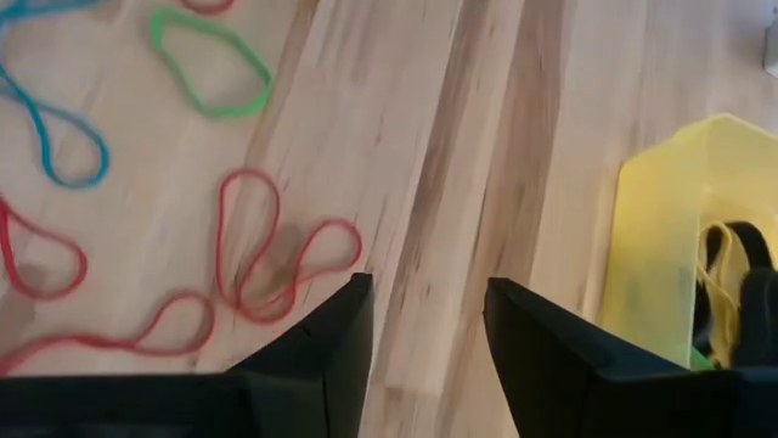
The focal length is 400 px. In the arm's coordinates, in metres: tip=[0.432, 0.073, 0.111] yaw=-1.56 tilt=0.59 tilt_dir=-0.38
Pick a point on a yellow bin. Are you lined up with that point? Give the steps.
Yellow bin: pixel (700, 180)
Spot straight below the gripper: (365, 290)
Gap right in the image ≈ 0.182 m
Gap up in the image ≈ 0.061 m
Image right, in the arm's axes = (cos(yaw), sin(yaw)) = (cos(-1.56), sin(-1.56)) = (0.011, -1.000)
Image up, in the arm's axes = (-sin(yaw), cos(yaw)) = (1.000, 0.011)
Move = gap right × image right + gap up × image up = 0.182 × (0.011, -1.000) + 0.061 × (1.000, 0.011) = (0.063, -0.181) m
New position = tip + move = (0.432, 0.073) + (0.063, -0.181) = (0.495, -0.108) m
Length of the move = √(0.063² + (-0.181)²) = 0.192 m
Lined up (within 0.02 m)? 0.192 ≥ 0.02, so no
